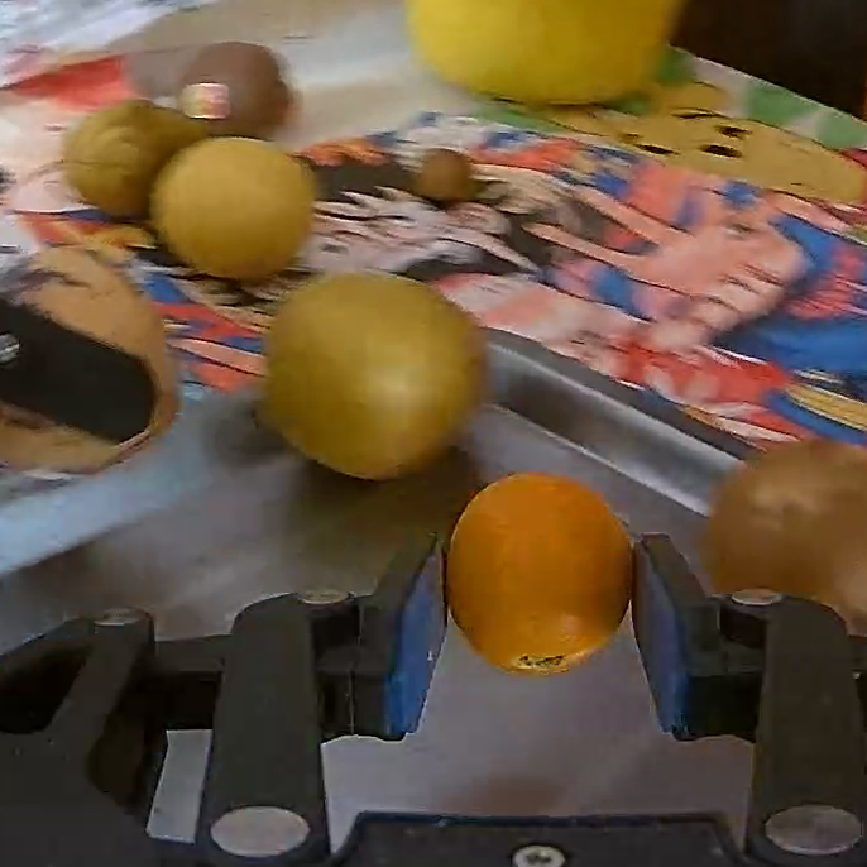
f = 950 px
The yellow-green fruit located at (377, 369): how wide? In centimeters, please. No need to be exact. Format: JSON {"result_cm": 6}
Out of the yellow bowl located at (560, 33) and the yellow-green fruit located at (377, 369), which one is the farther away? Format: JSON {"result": "yellow bowl"}
